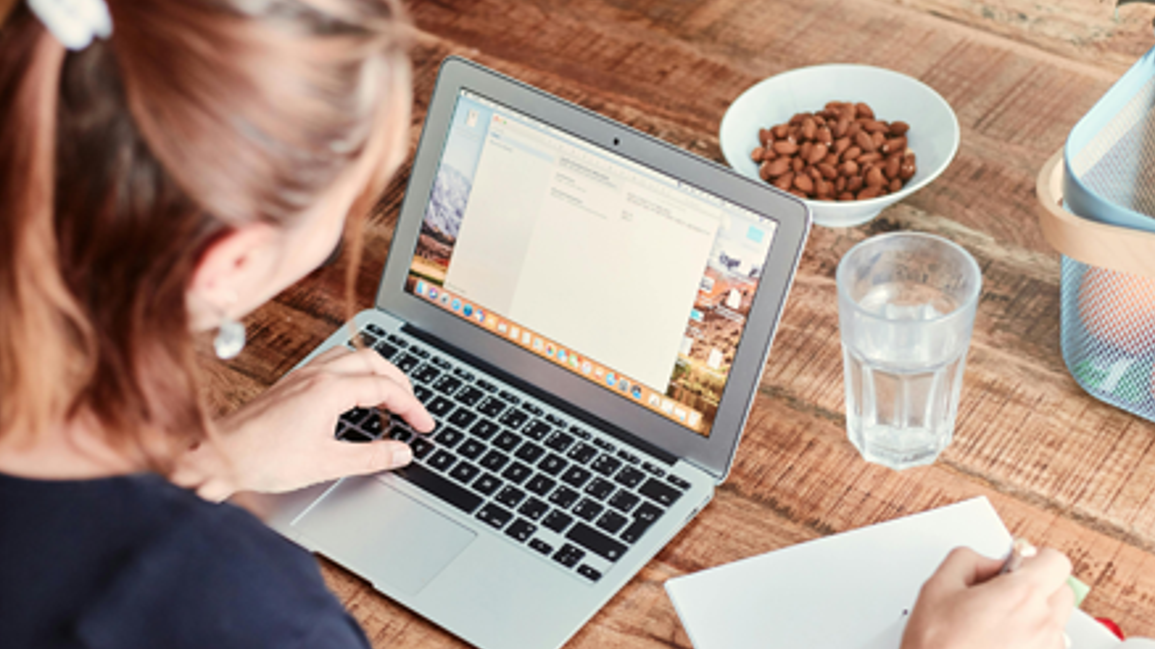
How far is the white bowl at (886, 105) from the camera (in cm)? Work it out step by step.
Endpoints: (719, 144), (959, 144)
Actual size ≈ 23.6 cm
Size in pixels = 959 - 719 = 240 px
Focal length ≈ 1260 px
Depth = focal length · actual size / size in pixels = 1260 · 23.6 / 240 = 123.9 cm
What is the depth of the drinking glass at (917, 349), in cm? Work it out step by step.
Endpoints: (908, 231), (908, 467)
Actual size ≈ 19.1 cm
Size in pixels = 467 - 231 = 236 px
Depth = focal length · actual size / size in pixels = 1260 · 19.1 / 236 = 102.0 cm
